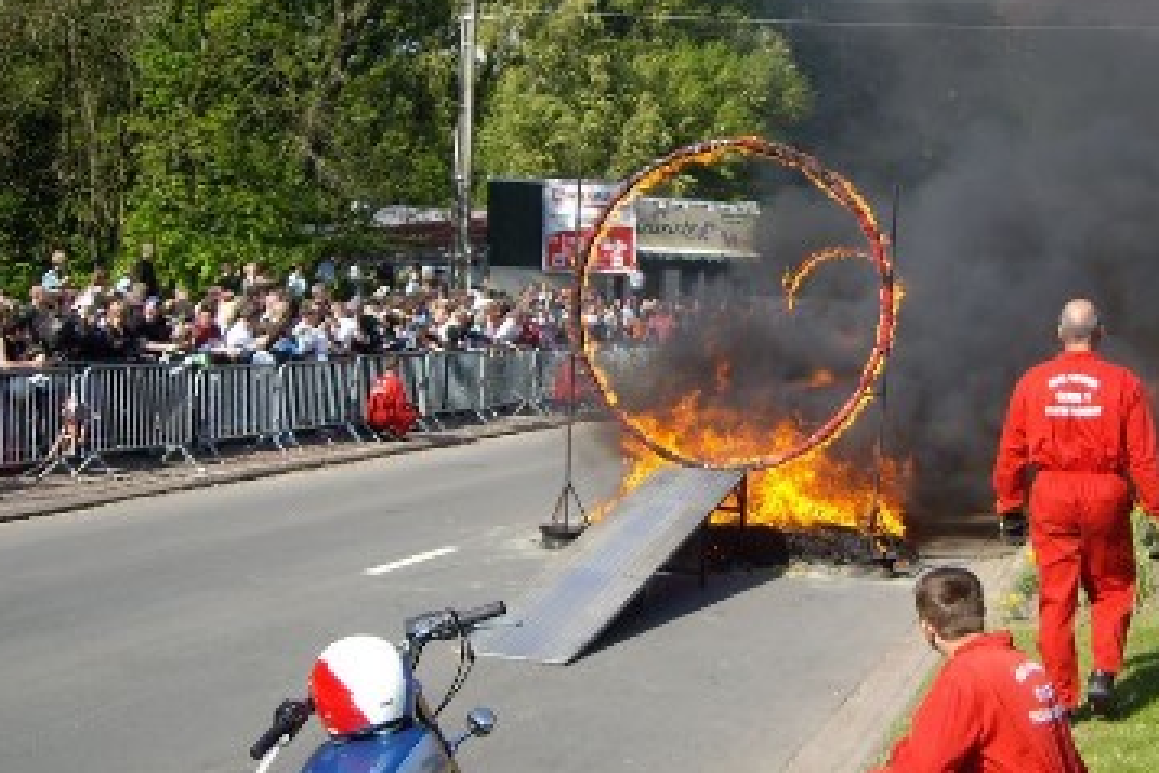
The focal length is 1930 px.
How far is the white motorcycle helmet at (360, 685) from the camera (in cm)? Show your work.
Edges: (307, 685), (412, 685)
Physical size ≈ 23.3 cm
Size in pixels = 412 - 307 = 105 px
Distance from the camera = focal length * physical size / size in pixels = 1930 * 23.3 / 105 = 428.3 cm
